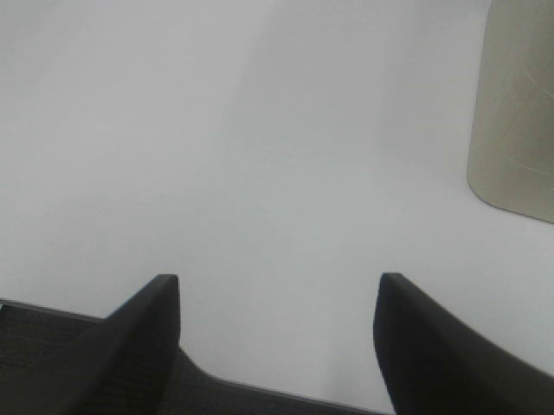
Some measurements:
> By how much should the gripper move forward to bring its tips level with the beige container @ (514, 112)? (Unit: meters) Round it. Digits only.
0.21
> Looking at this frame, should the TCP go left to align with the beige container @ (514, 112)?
no
